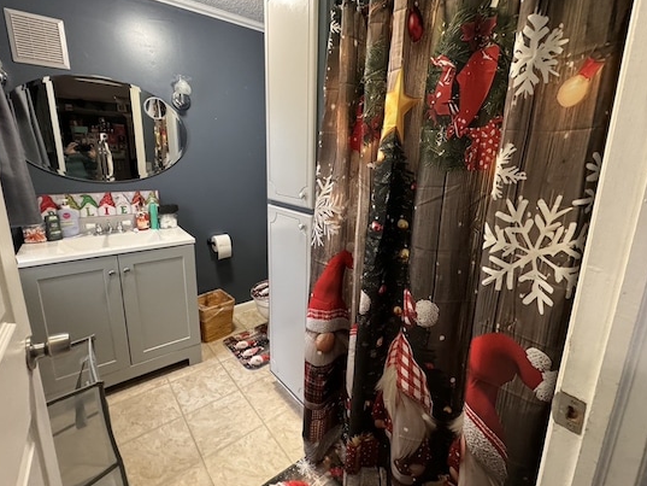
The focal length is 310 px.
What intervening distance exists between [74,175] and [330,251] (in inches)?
71.9

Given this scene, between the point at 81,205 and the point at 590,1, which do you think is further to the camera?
the point at 81,205

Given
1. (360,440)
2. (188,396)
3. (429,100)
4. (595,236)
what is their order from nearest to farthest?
(595,236)
(429,100)
(360,440)
(188,396)

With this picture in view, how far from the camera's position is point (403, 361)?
3.57 feet

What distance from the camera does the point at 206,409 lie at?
1.86 metres

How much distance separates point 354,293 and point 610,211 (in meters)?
0.89

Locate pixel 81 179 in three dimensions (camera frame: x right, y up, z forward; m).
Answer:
(-1.55, 0.42, 2.04)

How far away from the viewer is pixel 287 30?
1.38 m

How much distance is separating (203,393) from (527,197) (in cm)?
202

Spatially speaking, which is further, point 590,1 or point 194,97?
point 194,97

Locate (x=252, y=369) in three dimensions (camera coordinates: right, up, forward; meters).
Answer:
(-0.47, -0.84, 2.18)

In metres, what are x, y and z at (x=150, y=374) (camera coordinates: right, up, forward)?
(-1.12, -0.84, 2.12)

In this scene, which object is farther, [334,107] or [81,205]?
[81,205]

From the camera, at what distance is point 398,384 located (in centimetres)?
110

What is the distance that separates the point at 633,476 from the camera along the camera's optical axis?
18.8 inches

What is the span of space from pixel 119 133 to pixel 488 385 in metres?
2.47

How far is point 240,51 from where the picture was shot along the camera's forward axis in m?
2.37

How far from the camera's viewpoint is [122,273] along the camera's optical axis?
181cm

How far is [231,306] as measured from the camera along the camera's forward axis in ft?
8.35

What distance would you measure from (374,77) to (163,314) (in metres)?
1.83

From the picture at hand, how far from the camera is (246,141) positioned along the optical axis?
8.47 ft

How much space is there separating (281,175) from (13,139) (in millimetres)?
1322

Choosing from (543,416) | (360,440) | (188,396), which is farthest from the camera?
(188,396)
